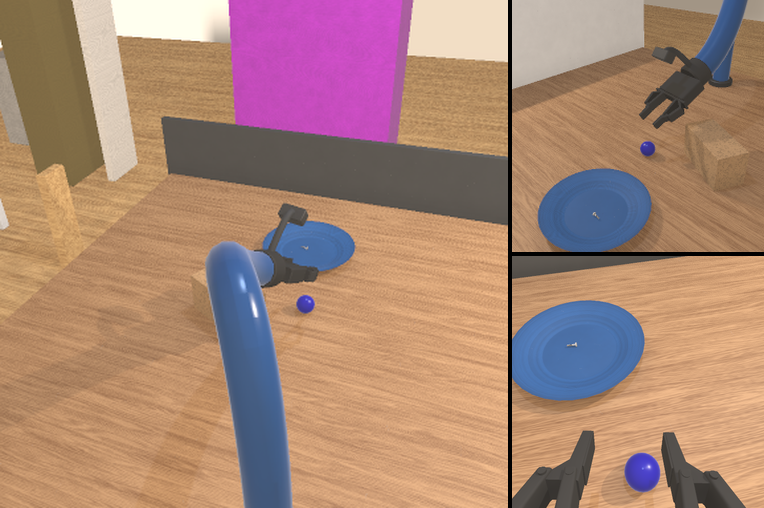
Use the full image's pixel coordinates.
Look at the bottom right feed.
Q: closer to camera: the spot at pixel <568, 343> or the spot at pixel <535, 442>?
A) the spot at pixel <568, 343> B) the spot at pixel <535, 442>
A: B) the spot at pixel <535, 442>
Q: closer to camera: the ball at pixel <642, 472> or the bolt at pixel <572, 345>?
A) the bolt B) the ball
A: B) the ball
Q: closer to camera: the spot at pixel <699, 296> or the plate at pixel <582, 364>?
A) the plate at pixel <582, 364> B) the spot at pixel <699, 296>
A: A) the plate at pixel <582, 364>
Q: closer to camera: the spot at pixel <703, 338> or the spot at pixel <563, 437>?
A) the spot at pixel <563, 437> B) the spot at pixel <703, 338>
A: A) the spot at pixel <563, 437>
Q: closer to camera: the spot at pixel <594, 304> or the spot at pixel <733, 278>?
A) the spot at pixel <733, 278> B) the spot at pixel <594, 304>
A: B) the spot at pixel <594, 304>
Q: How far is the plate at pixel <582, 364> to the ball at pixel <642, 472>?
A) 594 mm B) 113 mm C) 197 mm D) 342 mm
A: C) 197 mm
